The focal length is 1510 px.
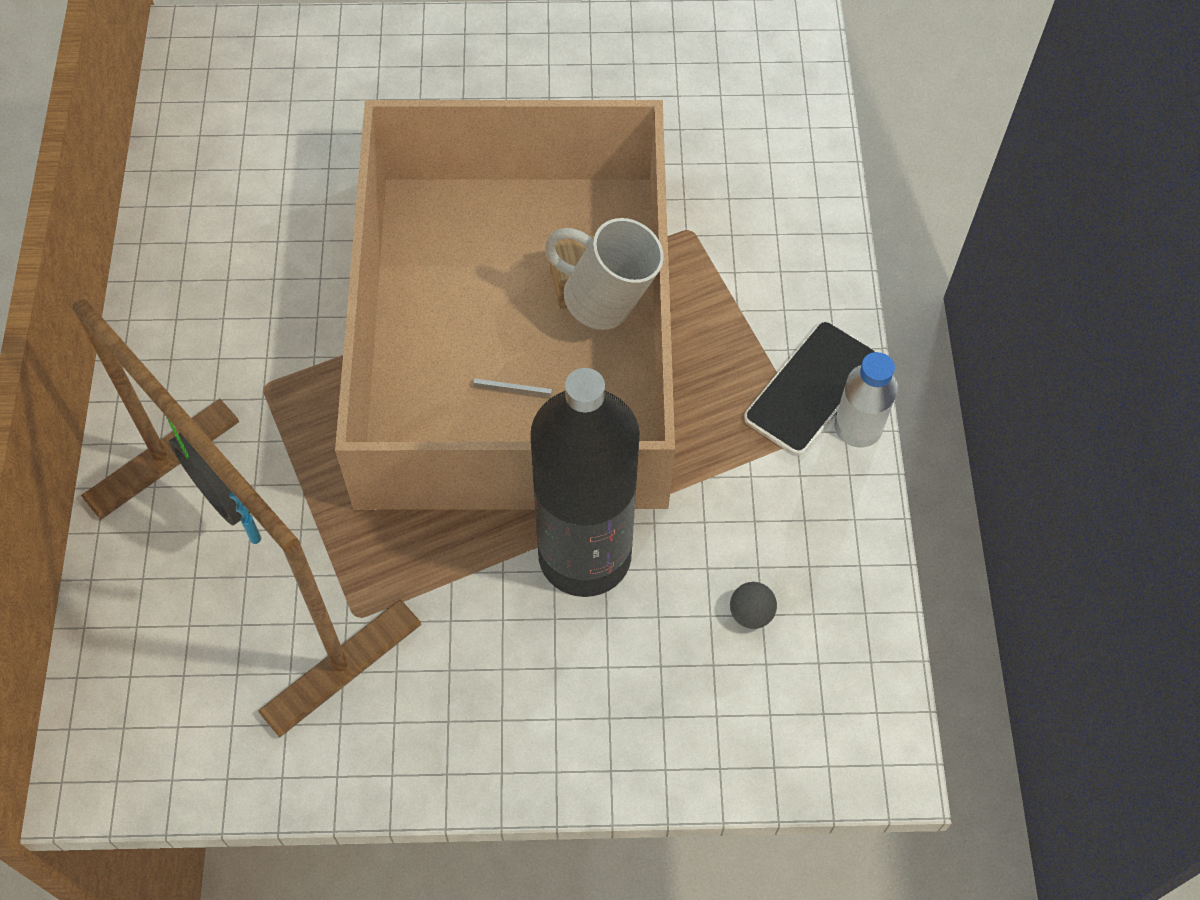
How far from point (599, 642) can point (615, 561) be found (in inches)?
3.23

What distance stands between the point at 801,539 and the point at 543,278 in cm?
38.5

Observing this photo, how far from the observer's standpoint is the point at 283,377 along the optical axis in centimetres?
150.7

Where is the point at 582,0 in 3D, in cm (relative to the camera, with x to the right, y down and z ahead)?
(-2.0, -52.0, 175.0)

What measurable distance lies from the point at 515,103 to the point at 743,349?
33.8 centimetres

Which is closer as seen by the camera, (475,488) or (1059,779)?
(475,488)

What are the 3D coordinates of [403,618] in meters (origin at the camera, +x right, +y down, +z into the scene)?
(-0.179, 0.153, 1.375)

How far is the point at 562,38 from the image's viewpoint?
1.722 metres

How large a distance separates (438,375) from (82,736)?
0.473m

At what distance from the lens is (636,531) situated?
143.1 centimetres

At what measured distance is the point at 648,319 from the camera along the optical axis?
5.051ft

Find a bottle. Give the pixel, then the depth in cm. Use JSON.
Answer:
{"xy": [867, 401], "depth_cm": 140.4}

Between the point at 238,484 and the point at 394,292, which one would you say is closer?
the point at 238,484

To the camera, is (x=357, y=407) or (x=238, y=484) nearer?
(x=238, y=484)

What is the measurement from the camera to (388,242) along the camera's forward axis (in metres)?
1.582

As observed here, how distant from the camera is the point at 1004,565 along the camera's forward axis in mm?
2032

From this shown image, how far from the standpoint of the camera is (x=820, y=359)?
4.963 ft

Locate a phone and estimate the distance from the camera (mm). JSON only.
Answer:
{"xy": [807, 389], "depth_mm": 1496}

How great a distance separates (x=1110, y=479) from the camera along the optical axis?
1627 mm
